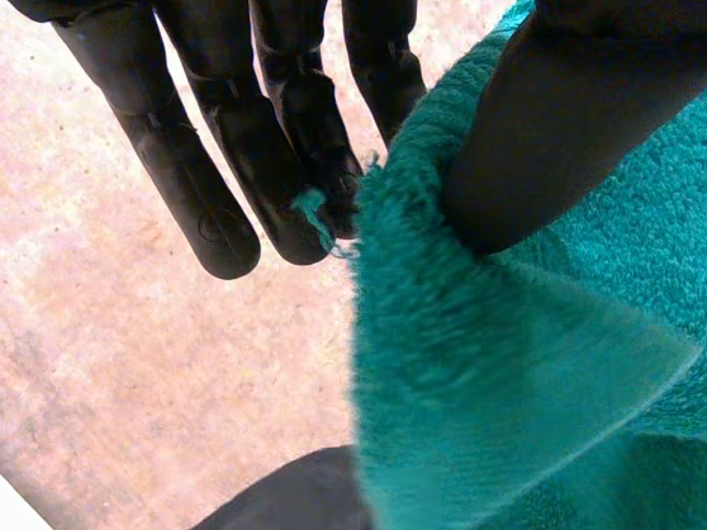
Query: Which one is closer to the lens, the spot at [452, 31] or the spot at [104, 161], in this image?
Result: spot at [104, 161]
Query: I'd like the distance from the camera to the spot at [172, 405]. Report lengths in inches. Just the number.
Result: 26.0
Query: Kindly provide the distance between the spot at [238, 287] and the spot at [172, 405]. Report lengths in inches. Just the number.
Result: 7.0
